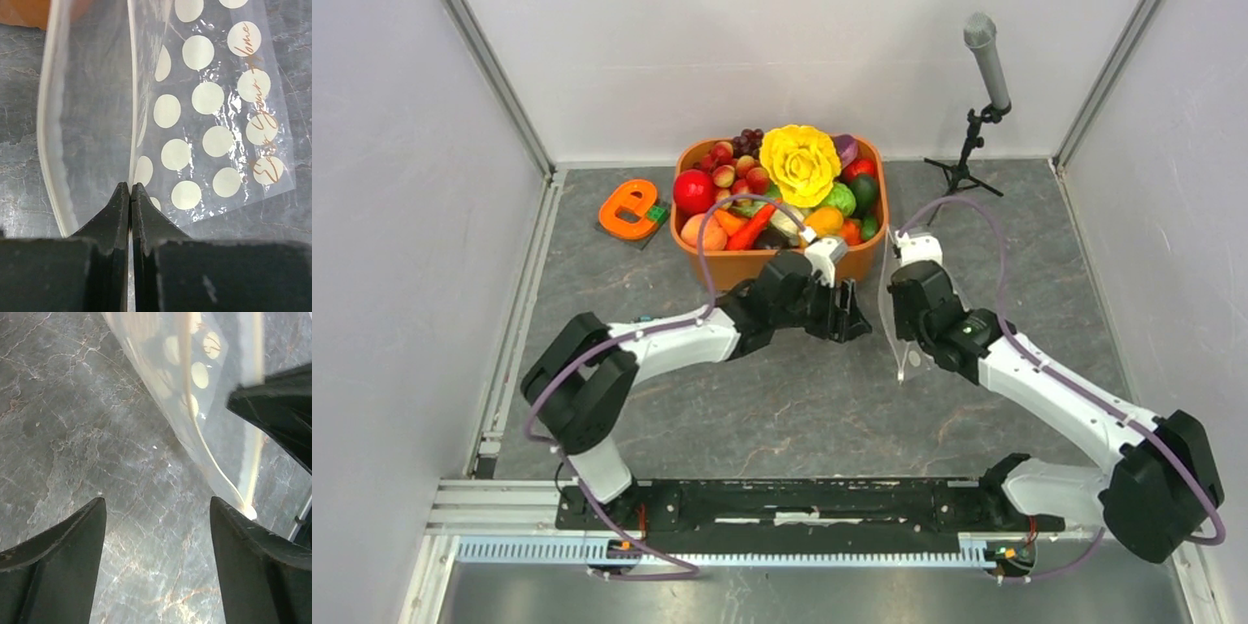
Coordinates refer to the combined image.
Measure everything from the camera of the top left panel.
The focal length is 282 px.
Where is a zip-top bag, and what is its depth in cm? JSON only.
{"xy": [210, 98], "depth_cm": 26.9}
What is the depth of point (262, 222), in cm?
28.1
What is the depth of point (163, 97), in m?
0.266
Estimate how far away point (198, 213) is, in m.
0.273
